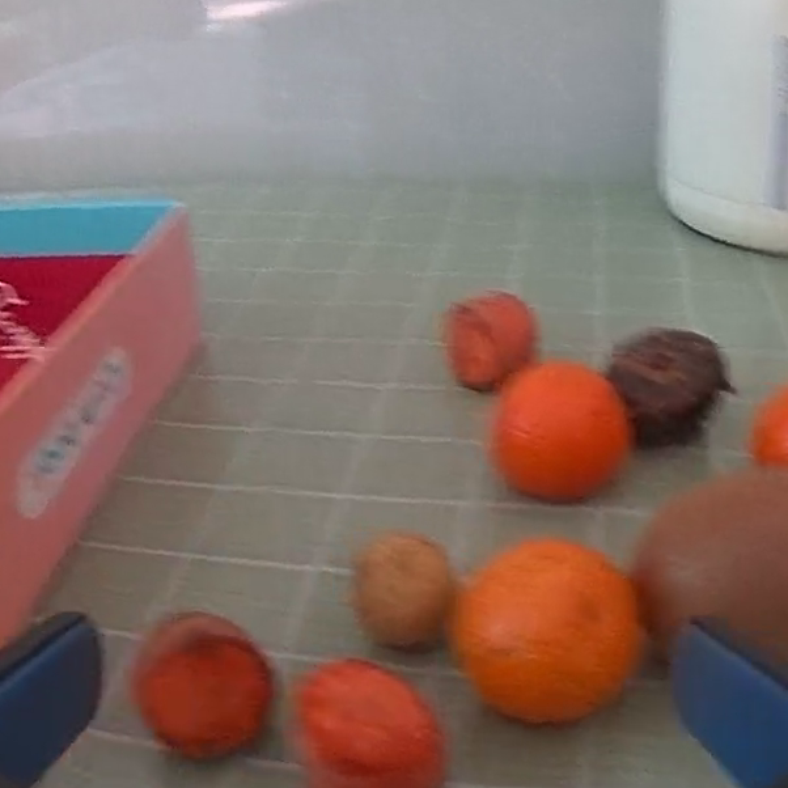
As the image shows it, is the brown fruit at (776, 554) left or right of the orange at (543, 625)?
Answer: right
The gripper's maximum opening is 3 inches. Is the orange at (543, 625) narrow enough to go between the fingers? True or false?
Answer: True.
